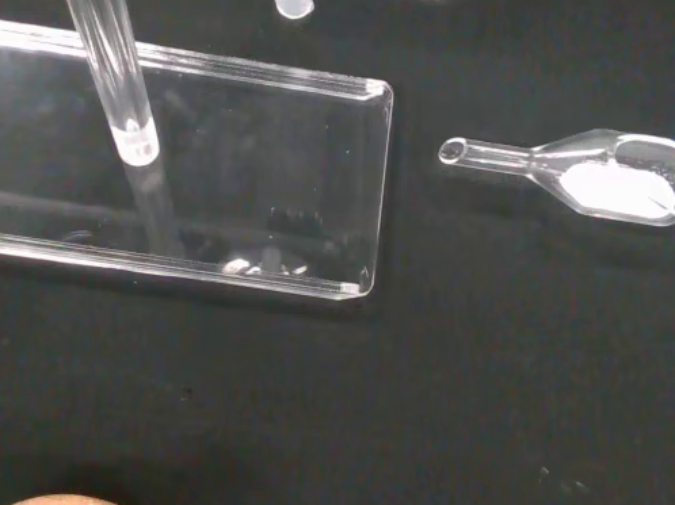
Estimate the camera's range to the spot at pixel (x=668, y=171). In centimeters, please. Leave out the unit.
34.4
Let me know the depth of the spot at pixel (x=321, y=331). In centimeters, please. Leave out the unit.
31.9
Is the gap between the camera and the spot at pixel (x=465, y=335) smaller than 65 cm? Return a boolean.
True
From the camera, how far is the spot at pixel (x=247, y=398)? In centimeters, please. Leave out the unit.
30.8
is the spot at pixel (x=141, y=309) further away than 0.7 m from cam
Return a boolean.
False
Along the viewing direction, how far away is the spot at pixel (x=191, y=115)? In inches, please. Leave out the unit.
13.5
